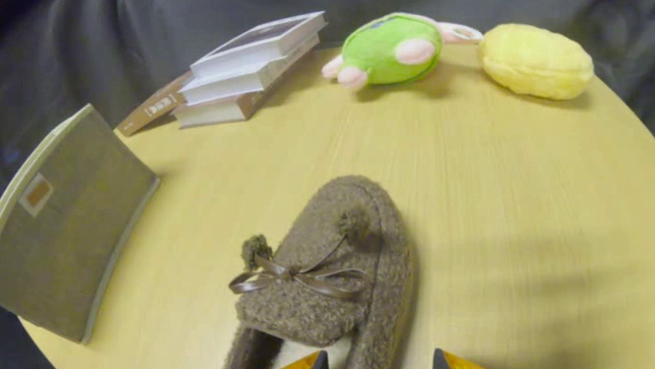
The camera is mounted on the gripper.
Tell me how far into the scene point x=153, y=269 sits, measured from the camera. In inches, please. I'd say 11.3 inches.
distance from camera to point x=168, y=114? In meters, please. It's 0.534 meters away.
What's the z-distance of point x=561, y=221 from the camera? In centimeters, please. I'd say 19.6 centimeters.
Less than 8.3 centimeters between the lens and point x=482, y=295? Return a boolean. false
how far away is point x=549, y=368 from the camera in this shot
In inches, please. 4.7 inches from the camera.
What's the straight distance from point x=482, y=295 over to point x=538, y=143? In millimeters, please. Around 207 millimeters, point to point.
